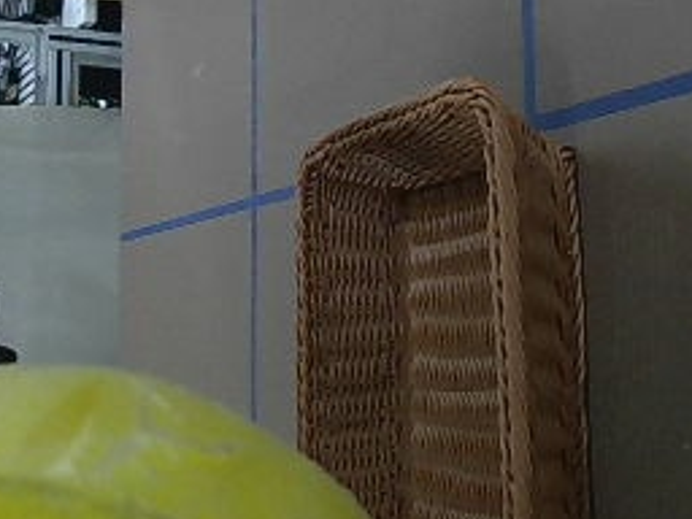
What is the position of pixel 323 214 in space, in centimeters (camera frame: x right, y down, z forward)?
(-1.5, -2.9, 80.1)

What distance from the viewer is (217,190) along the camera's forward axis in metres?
1.140

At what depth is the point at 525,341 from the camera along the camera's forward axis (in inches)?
23.67

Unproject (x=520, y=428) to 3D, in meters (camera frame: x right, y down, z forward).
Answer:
(0.081, 0.079, 0.595)

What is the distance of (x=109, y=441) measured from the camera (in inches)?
4.33

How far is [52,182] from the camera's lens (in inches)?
75.81

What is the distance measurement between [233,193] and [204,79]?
139mm

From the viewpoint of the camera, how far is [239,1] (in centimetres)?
110.3

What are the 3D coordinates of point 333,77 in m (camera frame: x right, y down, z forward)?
(-0.009, -0.136, 0.921)

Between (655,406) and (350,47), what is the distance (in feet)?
1.308

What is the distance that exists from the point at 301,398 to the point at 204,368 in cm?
37.2

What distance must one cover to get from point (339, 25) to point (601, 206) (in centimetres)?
34.4

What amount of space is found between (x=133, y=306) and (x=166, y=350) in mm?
119

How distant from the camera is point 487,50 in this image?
73.6 centimetres

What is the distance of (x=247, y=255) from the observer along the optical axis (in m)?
1.068

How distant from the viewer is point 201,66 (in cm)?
118.8

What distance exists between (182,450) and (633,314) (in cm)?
52.6

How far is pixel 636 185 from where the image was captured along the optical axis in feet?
2.017
